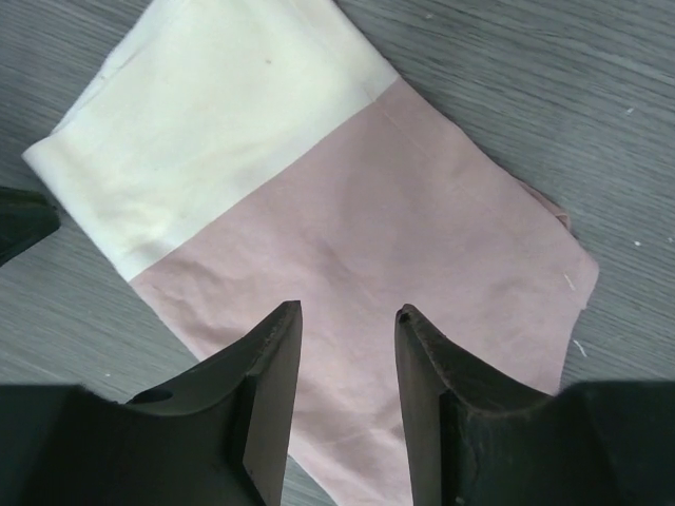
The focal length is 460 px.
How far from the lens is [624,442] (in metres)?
0.031

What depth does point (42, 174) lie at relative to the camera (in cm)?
21.8

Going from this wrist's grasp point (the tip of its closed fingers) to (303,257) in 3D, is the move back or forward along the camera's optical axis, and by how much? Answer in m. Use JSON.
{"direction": "forward", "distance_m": 0.058}

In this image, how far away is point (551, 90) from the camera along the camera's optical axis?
0.536 feet

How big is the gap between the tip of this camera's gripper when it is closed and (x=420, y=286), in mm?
61

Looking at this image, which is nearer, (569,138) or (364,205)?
(569,138)

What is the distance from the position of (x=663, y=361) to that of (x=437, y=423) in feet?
0.556

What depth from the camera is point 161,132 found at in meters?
0.201

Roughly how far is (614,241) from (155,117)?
0.197m

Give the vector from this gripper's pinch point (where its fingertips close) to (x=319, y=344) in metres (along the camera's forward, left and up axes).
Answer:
(0.071, 0.011, -0.024)

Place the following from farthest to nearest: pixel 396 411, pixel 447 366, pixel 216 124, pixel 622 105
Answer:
1. pixel 396 411
2. pixel 216 124
3. pixel 622 105
4. pixel 447 366

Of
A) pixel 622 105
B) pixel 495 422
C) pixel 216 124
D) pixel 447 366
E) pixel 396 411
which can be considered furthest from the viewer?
pixel 396 411

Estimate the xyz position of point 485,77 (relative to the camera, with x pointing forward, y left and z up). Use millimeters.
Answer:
(167, -55, 65)

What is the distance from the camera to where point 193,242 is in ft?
0.706

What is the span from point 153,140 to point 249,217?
5.4 cm

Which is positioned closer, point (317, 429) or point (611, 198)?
point (611, 198)

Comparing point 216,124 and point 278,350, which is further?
point 216,124

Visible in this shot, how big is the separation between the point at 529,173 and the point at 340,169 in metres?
0.075

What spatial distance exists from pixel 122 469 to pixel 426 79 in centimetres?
16.4

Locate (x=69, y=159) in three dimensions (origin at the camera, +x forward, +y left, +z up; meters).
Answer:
(0.212, 0.123, 0.043)

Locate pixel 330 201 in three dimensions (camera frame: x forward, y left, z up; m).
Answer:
(0.196, 0.003, 0.022)

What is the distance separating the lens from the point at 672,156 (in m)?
0.161

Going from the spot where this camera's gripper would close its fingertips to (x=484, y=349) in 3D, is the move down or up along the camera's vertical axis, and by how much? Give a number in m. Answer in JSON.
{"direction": "down", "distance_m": 0.024}

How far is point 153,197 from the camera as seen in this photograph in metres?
0.211

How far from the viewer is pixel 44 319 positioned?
0.255 metres

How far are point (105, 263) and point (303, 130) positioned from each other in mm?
125

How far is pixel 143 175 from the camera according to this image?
21.0cm
